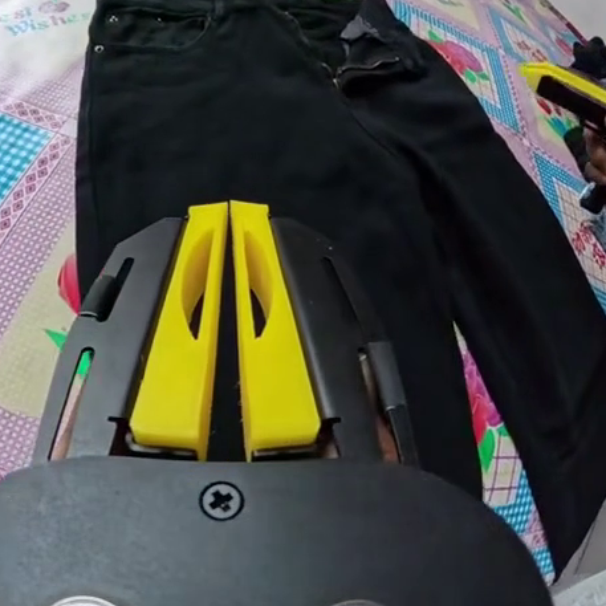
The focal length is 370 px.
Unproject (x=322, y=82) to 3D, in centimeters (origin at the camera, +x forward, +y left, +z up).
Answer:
(35.0, -2.8, 22.9)

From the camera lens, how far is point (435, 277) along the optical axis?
1.046 ft

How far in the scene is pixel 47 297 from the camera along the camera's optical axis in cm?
22.8

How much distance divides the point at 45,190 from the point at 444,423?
0.372 metres

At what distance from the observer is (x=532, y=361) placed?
1.140 feet

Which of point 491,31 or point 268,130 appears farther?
point 491,31

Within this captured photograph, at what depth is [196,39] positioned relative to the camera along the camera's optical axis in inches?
12.50

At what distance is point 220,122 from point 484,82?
520mm

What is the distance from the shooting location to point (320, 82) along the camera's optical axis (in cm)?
34.9

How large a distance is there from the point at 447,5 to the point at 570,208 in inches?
20.06

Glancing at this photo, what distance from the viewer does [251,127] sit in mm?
306

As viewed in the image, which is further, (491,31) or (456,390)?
(491,31)

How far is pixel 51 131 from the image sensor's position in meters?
0.249

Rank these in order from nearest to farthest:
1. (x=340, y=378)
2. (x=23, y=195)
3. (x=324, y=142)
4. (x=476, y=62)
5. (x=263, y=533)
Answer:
(x=263, y=533) < (x=340, y=378) < (x=23, y=195) < (x=324, y=142) < (x=476, y=62)

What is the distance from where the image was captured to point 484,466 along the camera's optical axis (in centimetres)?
32.6

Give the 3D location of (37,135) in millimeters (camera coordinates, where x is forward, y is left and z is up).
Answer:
(243, 226, 135)

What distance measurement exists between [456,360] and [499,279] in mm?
94

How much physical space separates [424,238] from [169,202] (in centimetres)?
21.7

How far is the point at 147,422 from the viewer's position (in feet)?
0.218

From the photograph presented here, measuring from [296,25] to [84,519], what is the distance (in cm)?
45.9

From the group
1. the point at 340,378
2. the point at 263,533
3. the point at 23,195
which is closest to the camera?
the point at 263,533

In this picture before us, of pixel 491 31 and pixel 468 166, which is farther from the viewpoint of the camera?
pixel 491 31

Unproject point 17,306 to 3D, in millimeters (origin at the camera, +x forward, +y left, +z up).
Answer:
(217, 199, -13)
